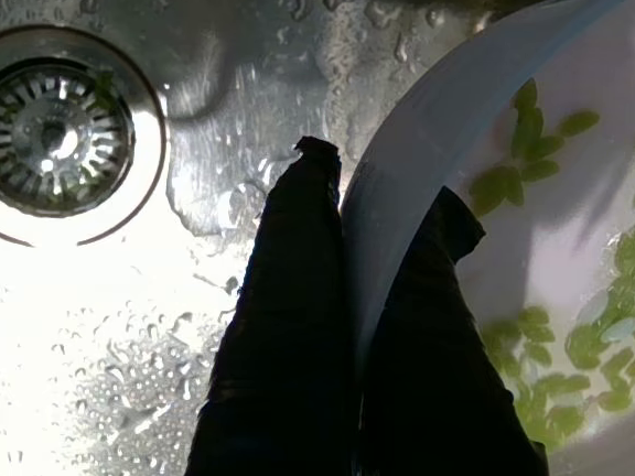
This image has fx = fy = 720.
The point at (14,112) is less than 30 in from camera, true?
yes
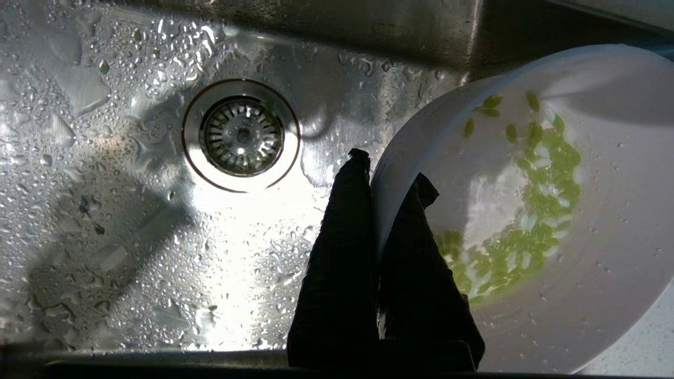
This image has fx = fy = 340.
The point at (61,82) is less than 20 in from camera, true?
yes
